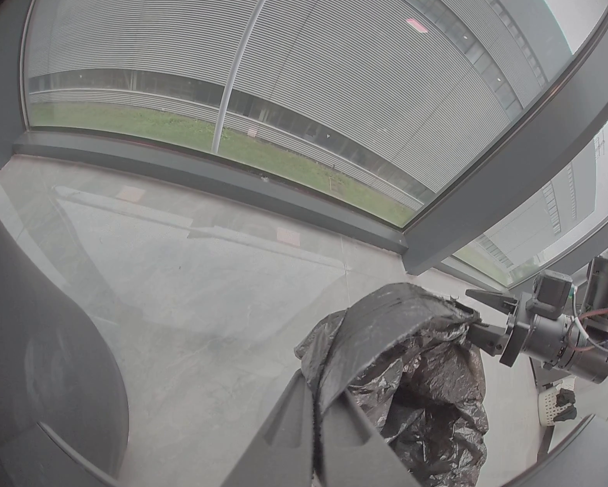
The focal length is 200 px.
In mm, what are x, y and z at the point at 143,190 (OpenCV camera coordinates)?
(-361, -127, 381)

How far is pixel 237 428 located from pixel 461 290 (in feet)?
3.326

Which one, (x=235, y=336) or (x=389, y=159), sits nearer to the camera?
(x=235, y=336)

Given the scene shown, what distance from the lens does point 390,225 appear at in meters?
0.654

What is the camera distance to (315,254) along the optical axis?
1.667ft

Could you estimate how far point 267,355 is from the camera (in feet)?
1.035

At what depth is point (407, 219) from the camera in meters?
0.636

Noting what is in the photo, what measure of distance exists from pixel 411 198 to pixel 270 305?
0.520 m

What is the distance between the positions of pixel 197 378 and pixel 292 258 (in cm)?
31.0

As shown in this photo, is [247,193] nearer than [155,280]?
No

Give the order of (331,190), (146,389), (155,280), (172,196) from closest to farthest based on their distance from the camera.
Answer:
(146,389) < (155,280) < (172,196) < (331,190)

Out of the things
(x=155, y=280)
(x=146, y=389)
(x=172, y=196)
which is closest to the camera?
(x=146, y=389)

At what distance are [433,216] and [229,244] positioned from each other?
0.579m

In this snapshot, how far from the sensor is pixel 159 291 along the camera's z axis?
0.291 metres

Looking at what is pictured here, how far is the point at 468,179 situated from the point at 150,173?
2.668ft

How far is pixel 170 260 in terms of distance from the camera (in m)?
0.330

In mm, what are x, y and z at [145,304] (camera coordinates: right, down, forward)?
(-259, 93, 267)

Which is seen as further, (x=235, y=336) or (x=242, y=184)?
(x=242, y=184)

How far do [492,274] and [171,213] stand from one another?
1.571m

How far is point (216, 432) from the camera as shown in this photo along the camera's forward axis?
206 millimetres

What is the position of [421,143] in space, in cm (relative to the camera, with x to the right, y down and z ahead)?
(29.3, -26.2, 44.1)

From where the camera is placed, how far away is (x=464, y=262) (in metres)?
0.829

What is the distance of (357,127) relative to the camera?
42.3 centimetres
